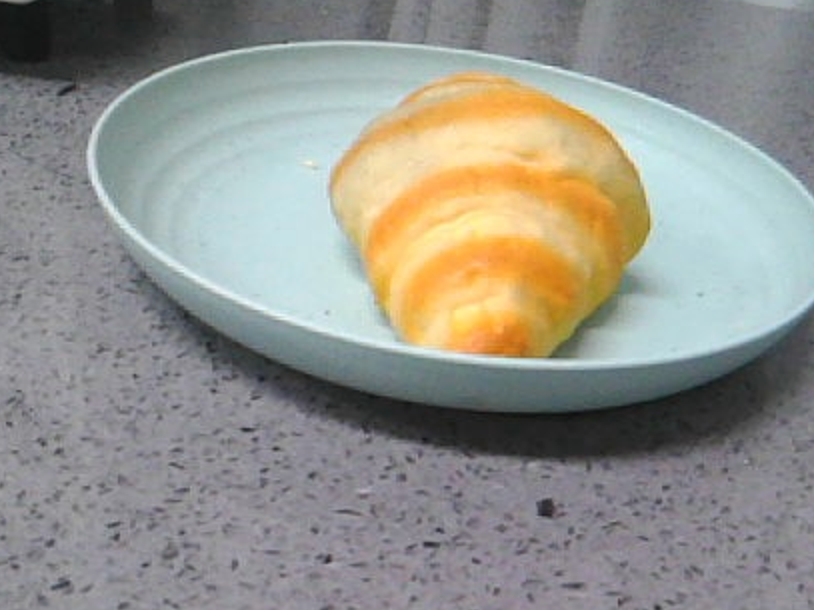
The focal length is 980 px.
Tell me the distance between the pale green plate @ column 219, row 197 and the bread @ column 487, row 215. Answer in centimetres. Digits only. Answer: 10.3
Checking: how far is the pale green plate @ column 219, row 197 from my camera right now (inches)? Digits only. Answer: 11.5
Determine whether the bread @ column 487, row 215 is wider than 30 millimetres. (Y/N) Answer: Y
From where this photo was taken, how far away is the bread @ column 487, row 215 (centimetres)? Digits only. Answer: 23.0
